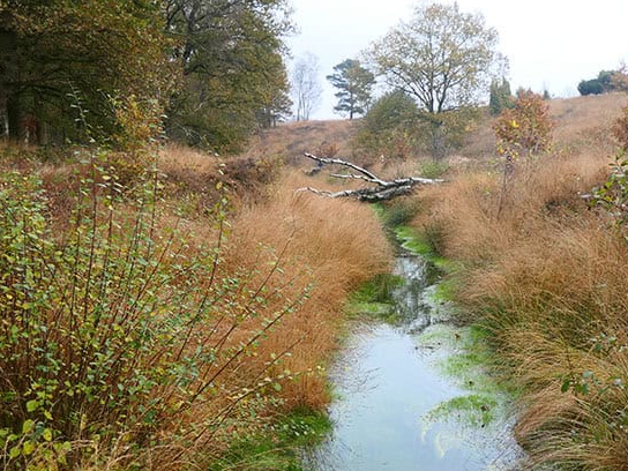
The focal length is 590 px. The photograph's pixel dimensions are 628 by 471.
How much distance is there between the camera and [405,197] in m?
15.3

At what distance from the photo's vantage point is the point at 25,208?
308 centimetres

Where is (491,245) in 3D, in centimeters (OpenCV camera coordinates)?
(242, 13, 777)

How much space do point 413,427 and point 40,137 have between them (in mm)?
13269

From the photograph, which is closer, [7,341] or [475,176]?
[7,341]

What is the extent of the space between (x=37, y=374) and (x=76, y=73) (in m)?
11.0

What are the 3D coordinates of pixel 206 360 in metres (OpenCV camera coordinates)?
(-0.60, 0.71, 3.41)

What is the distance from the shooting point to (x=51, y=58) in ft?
41.2

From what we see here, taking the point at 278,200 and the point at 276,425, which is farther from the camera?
the point at 278,200

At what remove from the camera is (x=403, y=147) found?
2553 centimetres

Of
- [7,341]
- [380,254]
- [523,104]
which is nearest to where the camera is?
[7,341]

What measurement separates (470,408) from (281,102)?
108 ft

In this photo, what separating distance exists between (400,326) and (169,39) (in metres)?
8.90

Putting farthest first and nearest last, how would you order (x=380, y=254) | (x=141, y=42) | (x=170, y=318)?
(x=141, y=42) → (x=380, y=254) → (x=170, y=318)

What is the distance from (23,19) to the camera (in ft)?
35.5

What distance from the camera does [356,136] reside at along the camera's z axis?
3005 centimetres

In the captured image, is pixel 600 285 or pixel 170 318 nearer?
pixel 170 318

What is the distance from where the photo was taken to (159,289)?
11.1 feet

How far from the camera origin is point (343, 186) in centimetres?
1952

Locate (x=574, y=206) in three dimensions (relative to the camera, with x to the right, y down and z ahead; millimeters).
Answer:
(3558, -407, 7649)

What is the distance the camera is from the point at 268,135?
136 feet

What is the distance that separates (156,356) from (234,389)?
851 millimetres

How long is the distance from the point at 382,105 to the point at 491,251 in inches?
808
